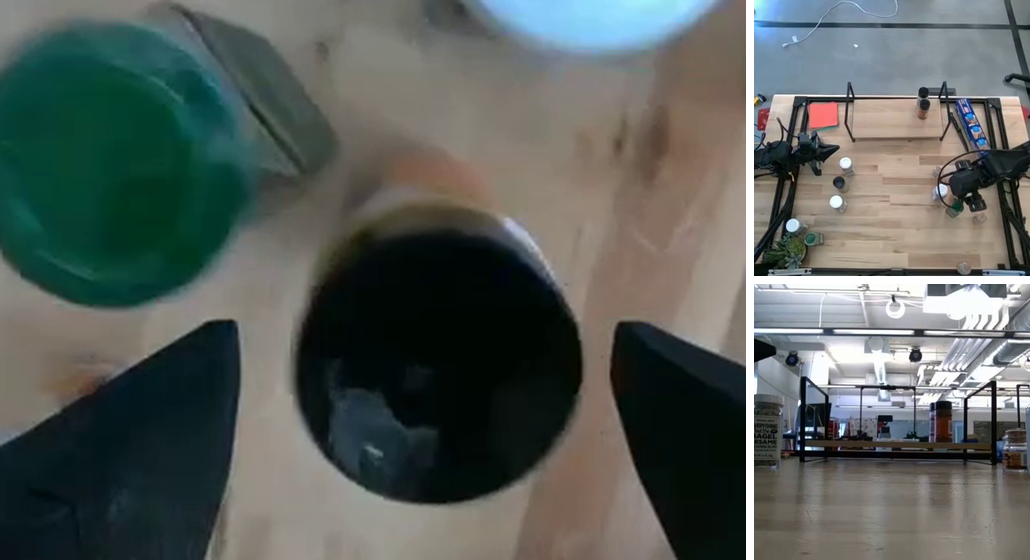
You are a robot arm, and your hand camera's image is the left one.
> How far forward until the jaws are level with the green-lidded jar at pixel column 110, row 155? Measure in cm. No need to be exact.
Along the tool axis, the green-lidded jar at pixel column 110, row 155 sits beyond the tool tip by 1 cm.
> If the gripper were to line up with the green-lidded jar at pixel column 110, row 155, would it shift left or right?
To reach the green-lidded jar at pixel column 110, row 155, the hand has to go left.
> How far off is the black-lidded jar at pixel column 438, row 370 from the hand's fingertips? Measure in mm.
The gap from the gripper tips to the black-lidded jar at pixel column 438, row 370 is around 3 mm.
